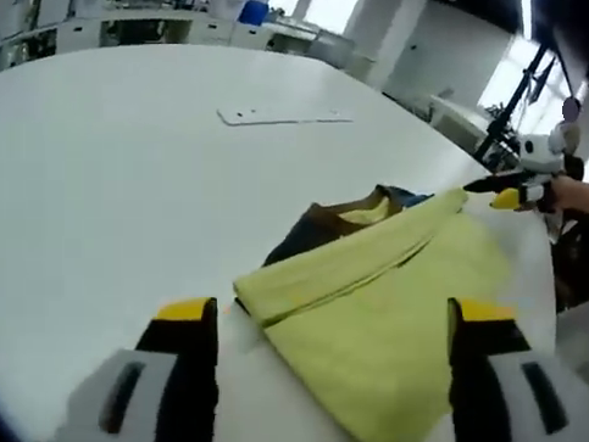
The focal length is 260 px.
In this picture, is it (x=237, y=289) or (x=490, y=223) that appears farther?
(x=490, y=223)

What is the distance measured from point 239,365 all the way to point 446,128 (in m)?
2.616

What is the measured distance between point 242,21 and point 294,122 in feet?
7.722

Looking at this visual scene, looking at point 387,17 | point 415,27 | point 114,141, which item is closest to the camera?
point 114,141

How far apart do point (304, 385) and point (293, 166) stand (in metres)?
0.251

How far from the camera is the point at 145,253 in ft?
0.577

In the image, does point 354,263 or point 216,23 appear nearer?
point 354,263

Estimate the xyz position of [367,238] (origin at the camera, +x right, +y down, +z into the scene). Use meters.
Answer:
(0.069, 0.017, 0.237)

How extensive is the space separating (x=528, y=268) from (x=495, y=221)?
0.127 metres

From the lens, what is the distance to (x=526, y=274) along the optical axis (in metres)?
0.301

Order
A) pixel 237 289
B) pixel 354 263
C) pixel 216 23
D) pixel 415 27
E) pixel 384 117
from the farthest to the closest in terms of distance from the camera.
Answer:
pixel 415 27, pixel 216 23, pixel 384 117, pixel 354 263, pixel 237 289

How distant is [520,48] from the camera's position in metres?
2.338

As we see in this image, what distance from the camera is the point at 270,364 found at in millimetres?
149

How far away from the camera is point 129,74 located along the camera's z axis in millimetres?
391

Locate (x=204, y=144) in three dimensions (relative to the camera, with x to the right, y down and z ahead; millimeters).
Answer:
(-115, -92, 298)

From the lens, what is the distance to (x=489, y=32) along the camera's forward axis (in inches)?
103.33

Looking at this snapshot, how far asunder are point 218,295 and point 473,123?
2331mm

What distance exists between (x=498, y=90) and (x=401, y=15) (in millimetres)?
2180

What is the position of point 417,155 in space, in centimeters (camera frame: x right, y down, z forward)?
(26.8, -14.2, 50.4)

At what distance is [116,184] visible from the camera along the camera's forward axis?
209 millimetres

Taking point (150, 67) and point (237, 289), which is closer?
point (237, 289)

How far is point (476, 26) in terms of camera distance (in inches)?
108.46

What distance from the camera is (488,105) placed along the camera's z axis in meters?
3.222
